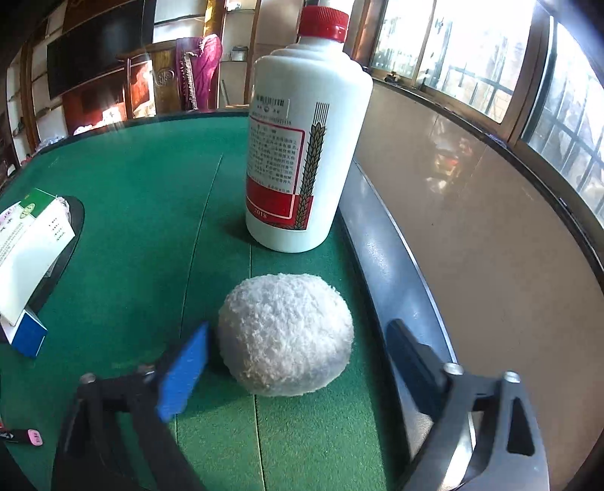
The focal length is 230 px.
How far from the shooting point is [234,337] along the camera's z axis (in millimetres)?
94

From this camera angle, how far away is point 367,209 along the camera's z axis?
25.0cm

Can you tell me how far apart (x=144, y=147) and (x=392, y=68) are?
61.24 inches

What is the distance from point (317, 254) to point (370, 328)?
76mm

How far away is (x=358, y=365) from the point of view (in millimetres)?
139

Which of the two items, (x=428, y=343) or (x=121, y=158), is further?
(x=121, y=158)

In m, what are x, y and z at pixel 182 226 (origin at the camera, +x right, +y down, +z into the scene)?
(-0.109, -0.028, 0.198)

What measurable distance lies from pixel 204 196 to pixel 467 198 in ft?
2.896

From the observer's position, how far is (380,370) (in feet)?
0.453

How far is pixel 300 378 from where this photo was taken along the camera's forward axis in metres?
0.088

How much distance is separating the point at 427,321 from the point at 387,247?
0.266 feet

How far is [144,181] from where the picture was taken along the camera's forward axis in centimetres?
23.9

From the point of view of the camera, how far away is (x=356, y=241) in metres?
0.208

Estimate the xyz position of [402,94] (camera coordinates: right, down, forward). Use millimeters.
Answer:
(547, -850, 917)

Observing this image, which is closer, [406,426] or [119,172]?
[406,426]

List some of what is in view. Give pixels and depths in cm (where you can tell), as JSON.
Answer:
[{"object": "red screw cap", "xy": [323, 24]}, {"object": "white fluffy ball", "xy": [285, 334], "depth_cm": 8.9}]

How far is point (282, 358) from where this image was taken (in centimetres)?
8.6

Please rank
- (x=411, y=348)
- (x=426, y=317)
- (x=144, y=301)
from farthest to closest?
(x=426, y=317)
(x=144, y=301)
(x=411, y=348)
